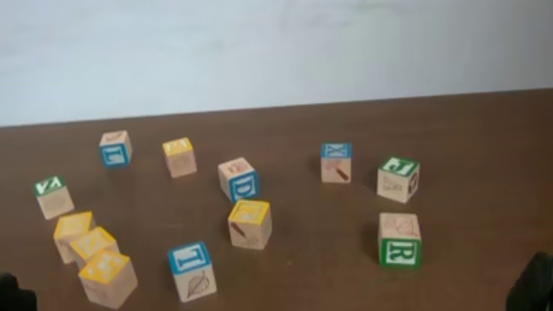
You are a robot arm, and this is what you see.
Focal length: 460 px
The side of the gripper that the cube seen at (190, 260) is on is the left.
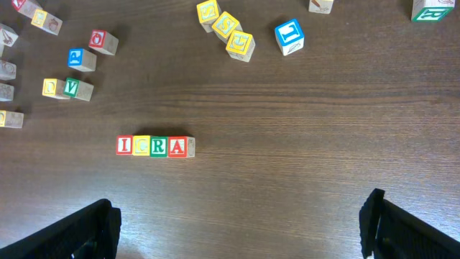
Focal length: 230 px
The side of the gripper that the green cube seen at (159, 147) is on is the left.
